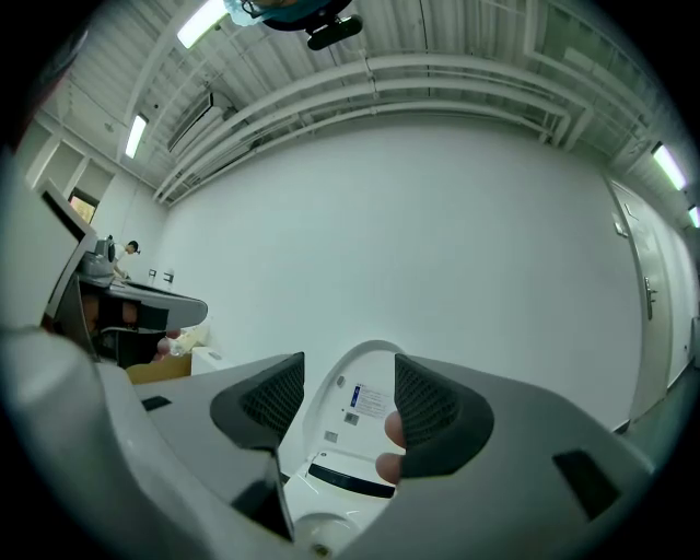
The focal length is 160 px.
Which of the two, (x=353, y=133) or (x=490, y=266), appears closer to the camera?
(x=490, y=266)

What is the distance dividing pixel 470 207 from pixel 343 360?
0.93 metres

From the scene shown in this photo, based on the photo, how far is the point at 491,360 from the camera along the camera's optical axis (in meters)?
0.49

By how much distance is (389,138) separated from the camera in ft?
3.19

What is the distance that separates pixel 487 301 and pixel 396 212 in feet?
1.93

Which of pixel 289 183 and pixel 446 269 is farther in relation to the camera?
pixel 289 183

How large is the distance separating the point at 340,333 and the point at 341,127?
1679 millimetres

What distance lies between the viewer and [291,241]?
937mm

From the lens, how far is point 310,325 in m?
0.75

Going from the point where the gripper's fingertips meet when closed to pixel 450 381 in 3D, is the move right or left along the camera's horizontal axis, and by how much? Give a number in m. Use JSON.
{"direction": "right", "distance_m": 0.050}

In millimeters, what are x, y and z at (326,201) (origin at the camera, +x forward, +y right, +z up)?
(948, -138, 466)

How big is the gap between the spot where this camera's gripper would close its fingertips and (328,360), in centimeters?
65.7

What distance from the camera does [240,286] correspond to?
0.97 m

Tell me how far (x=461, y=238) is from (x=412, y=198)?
12.76 inches

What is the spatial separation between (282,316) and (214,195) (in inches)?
75.83

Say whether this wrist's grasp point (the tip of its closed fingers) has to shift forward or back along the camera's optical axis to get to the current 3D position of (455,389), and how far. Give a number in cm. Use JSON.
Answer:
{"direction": "back", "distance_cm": 5.7}

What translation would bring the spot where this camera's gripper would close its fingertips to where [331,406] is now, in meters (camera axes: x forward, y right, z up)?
(0.421, -0.058, -0.431)

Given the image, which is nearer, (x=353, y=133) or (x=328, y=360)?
(x=328, y=360)

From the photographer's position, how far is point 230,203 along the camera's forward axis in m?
1.33

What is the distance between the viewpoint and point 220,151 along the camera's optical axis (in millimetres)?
1271

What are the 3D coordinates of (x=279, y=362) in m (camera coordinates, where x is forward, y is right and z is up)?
(0.077, -0.037, -0.045)

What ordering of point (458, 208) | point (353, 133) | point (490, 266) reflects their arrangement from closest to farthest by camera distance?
point (490, 266), point (458, 208), point (353, 133)

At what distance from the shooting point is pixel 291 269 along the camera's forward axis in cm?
87.6

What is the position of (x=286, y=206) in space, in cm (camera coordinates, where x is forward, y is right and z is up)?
(105.0, -43.8, 50.0)

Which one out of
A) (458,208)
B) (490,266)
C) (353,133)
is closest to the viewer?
(490,266)

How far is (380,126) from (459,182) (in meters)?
0.85

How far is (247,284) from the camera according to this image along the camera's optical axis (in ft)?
3.12
